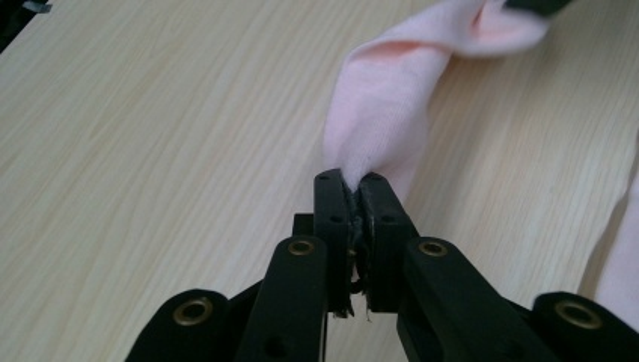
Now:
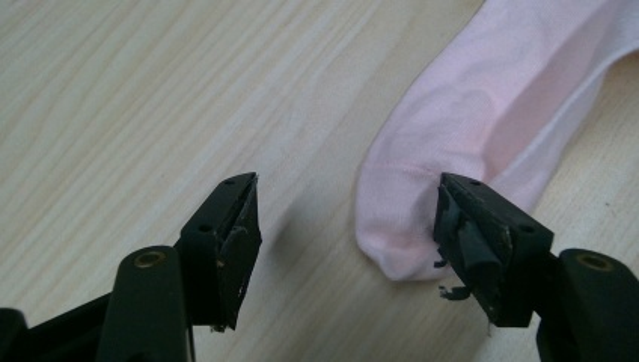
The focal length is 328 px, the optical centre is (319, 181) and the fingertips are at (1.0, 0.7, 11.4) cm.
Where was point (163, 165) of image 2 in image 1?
[227, 230]
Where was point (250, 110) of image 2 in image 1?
[283, 178]
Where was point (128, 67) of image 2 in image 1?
[185, 164]
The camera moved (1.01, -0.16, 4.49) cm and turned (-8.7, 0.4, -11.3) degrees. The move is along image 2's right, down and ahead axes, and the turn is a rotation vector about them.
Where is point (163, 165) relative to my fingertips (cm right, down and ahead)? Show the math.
In image 1: (227, 230)
Lens distortion: small
With the camera's turn undone = (227, 230) rotated by (8.7, -0.4, 11.3) degrees = (222, 161)
Shift in x = 222 - 163 = 59 px
Pixels from centre = 222 - 319 = -97 px
Depth = (focal length · move right - pixels from centre · move ahead) / shift = (328 · 1.01 - (-97) · 4.49) / 59 = (331.28 - (-435.53)) / 59 = 766.81 / 59 = 13.0 cm
Right of the camera = (x - centre x) · depth / focal length = (163 - 319) · 13.0 / 328 = -6.2 cm
Down from the camera = (y - centre y) · depth / focal length = (165 - 181) · 13.0 / 328 = -0.6 cm
From the fingertips = (right, down, depth) - fingertips = (-6.2, -0.6, 13.0) - (1.0, 0.7, 11.4) = (-7.2, -1.3, 1.6) cm
Between the fingers? no
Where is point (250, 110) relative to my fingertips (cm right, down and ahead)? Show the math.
In image 1: (283, 178)
Lens distortion: small
With the camera's turn undone = (283, 178) rotated by (8.7, -0.4, 11.3) degrees = (286, 121)
Shift in x = 286 - 250 = 36 px
Pixels from centre = 286 - 319 = -33 px
Depth = (focal length · move right - pixels from centre · move ahead) / shift = (328 · 1.01 - (-33) · 4.49) / 36 = (331.28 - (-148.17)) / 36 = 479.45 / 36 = 13.3 cm
Right of the camera = (x - centre x) · depth / focal length = (250 - 319) · 13.3 / 328 = -2.8 cm
Down from the camera = (y - centre y) · depth / focal length = (110 - 181) · 13.3 / 328 = -2.9 cm
From the fingertips = (right, down, depth) - fingertips = (-2.8, -2.9, 13.3) - (1.0, 0.7, 11.4) = (-3.8, -3.6, 1.9) cm
Between the fingers? no
